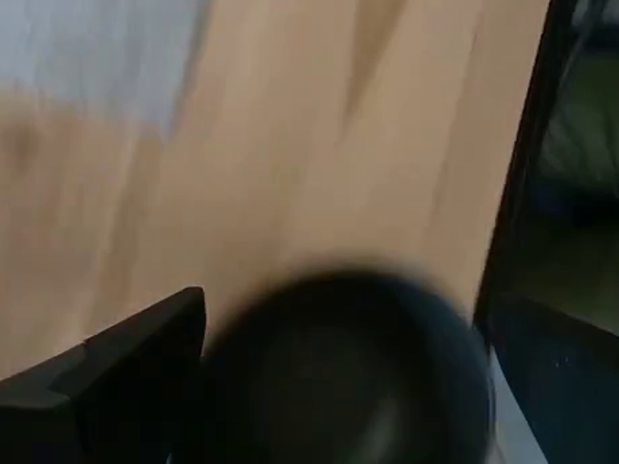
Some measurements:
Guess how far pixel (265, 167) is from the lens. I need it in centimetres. 25 centimeters
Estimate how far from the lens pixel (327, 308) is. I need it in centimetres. 26 centimeters
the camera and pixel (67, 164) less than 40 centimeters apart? Yep
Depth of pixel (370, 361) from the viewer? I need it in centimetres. 27 centimeters
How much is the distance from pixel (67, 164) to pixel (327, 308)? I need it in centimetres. 16 centimeters
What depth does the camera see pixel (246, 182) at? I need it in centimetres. 25 centimeters
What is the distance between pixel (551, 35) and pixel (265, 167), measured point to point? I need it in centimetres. 23 centimeters
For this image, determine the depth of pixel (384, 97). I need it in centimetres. 27 centimeters
